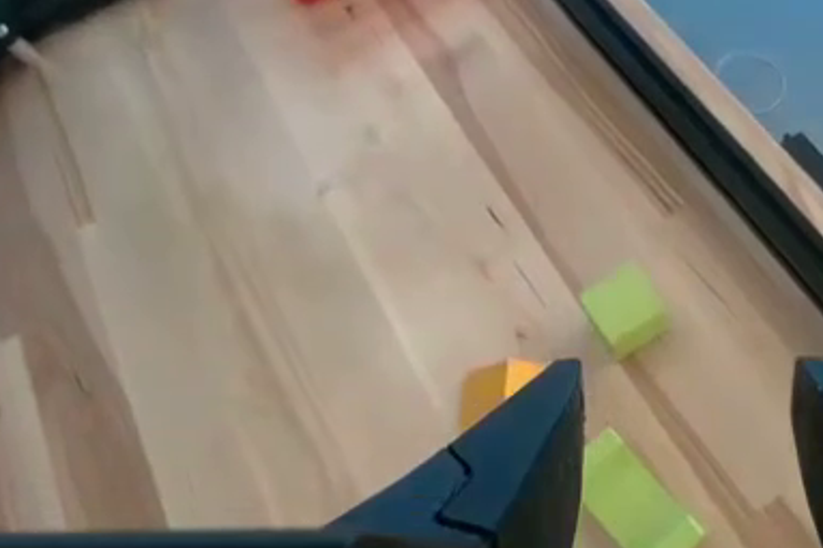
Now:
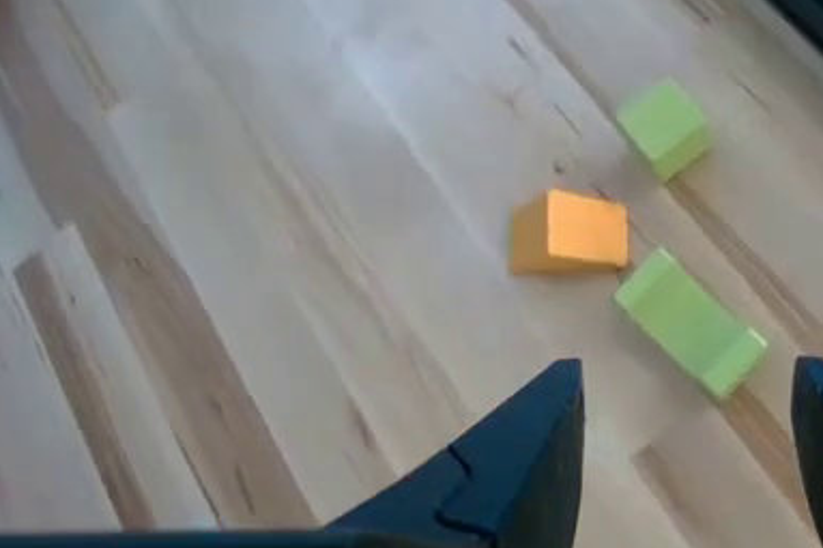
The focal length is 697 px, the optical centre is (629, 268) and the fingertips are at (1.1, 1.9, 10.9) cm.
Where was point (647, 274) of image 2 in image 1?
[596, 451]
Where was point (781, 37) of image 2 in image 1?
[737, 236]
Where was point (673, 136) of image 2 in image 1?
[632, 317]
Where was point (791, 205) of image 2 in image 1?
[737, 394]
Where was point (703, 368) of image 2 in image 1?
out of view
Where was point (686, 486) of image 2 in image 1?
out of view
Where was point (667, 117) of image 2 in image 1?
[627, 298]
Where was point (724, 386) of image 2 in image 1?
out of view
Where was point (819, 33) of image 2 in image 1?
[772, 237]
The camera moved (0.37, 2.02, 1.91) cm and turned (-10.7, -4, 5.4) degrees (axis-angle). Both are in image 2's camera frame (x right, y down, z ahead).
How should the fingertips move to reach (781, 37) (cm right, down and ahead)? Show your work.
Match in image 1: (737, 236)
Lens distortion: small
With the camera's turn undone = (737, 236) rotated by (10.7, 4, -5.4) degrees = (781, 89)
Parallax in y = 89 - 37 = 52 px
Pixels from centre = 89 - 268 = -179 px
Depth = (focal length × move down - pixels from centre × move ahead) / parallax = (697 × 2.02 - (-179) × 1.91) / 52 = (1407.94 - (-341.89)) / 52 = 1749.83 / 52 = 33.7 cm
Right of the camera = (x - centre x) × depth / focal length = (781 - 629) × 33.7 / 697 = 7.3 cm
Down from the camera = (y - centre y) × depth / focal length = (37 - 268) × 33.7 / 697 = -11.2 cm
From the fingertips = (right, down, depth) - fingertips = (7.3, -11.2, 33.7) - (1.1, 1.9, 10.9) = (6.2, -13.1, 22.8) cm
Between the fingers? no
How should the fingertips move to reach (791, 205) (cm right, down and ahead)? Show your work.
Match in image 1: (737, 394)
Lens distortion: small
With the camera's turn undone = (737, 394) rotated by (10.7, 4, -5.4) degrees = (791, 250)
Parallax in y = 250 - 205 = 45 px
Pixels from centre = 250 - 268 = -18 px
Depth = (focal length × move down - pixels from centre × move ahead) / parallax = (697 × 2.02 - (-18) × 1.91) / 45 = (1407.94 - (-34.38)) / 45 = 1442.32 / 45 = 32.1 cm
Right of the camera = (x - centre x) × depth / focal length = (791 - 629) × 32.1 / 697 = 7.5 cm
Down from the camera = (y - centre y) × depth / focal length = (205 - 268) × 32.1 / 697 = -2.9 cm
From the fingertips = (right, down, depth) - fingertips = (7.5, -2.9, 32.1) - (1.1, 1.9, 10.9) = (6.4, -4.8, 21.2) cm
Between the fingers? no
